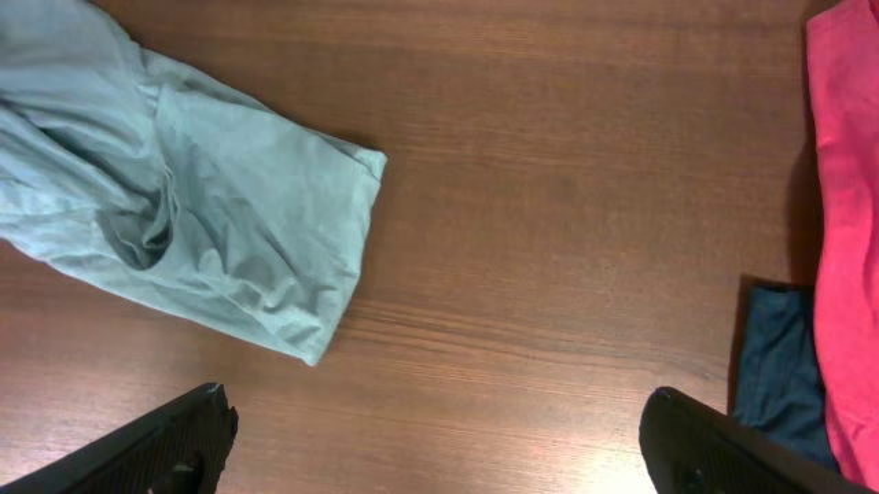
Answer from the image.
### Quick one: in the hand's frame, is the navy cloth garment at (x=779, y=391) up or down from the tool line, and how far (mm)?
198 mm down.

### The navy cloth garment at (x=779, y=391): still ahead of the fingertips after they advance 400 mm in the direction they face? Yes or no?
No.

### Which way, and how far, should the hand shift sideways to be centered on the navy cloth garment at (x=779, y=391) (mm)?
292 mm right.

